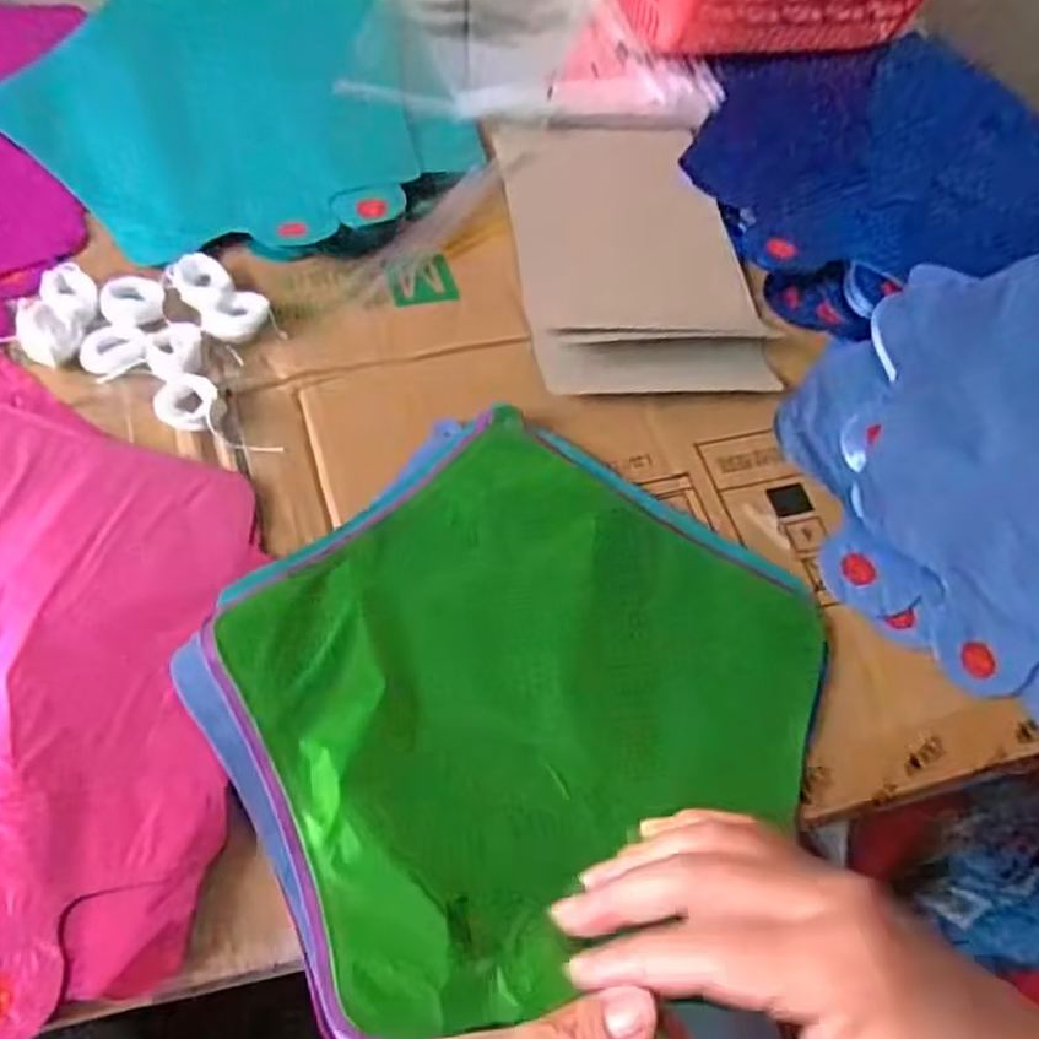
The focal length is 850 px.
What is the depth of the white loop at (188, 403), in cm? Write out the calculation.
Edges: (151, 403), (224, 403)
Real size ≈ 3.3 cm
Size in the image = 224 - 151 = 73 px
Depth = focal length × real size / size in the image = 850 × 3.3 / 73 = 38.4 cm
